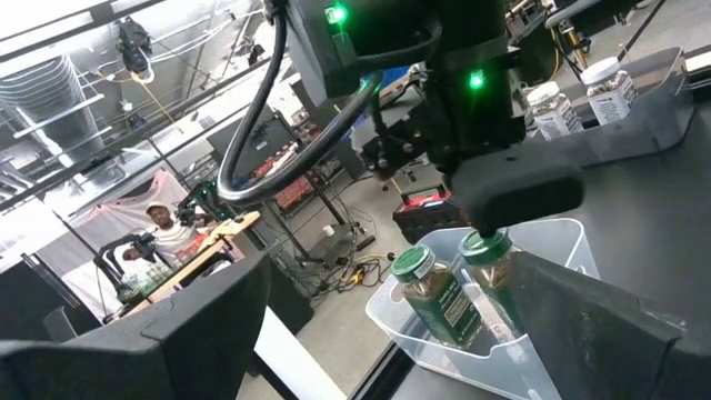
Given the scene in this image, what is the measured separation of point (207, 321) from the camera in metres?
0.07

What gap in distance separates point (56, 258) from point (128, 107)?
6.131ft

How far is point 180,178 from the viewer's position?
12.409ft

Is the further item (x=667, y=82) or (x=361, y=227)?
(x=361, y=227)

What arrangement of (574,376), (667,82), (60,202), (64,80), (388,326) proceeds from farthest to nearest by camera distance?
(60,202)
(64,80)
(667,82)
(388,326)
(574,376)

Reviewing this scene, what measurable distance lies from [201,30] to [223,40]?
1.051 feet

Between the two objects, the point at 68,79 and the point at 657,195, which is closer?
the point at 657,195

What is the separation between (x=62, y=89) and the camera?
10.659 feet

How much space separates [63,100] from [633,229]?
14.544 feet

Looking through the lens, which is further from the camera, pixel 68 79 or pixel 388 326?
pixel 68 79

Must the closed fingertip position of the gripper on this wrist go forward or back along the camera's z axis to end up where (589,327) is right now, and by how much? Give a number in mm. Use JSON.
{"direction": "back", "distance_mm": 35}

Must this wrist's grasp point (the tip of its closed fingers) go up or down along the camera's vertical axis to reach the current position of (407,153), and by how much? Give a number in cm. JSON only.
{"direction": "up", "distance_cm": 5.1}

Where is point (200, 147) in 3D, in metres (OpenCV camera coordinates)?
(-1.823, -0.646, 4.134)

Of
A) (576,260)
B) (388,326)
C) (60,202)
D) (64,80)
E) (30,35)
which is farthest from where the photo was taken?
(60,202)

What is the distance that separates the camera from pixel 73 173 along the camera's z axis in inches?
145.14

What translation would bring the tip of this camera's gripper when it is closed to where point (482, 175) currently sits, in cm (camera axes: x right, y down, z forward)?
(5.6, -3.4, 8.3)

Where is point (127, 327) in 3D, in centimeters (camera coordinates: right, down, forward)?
(-4.0, 2.1, 6.1)

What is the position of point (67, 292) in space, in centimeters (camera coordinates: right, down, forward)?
(-245.1, 75.3, 299.1)

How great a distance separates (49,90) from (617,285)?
4.23 metres

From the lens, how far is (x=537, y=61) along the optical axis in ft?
11.72

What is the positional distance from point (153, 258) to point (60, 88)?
6.218ft

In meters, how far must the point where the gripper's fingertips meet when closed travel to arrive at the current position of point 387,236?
3.11

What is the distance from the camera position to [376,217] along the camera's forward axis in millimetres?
3816

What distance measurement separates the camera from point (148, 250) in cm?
273.0

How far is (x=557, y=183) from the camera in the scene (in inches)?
7.00

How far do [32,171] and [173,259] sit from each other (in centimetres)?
221.9

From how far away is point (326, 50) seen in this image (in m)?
0.18
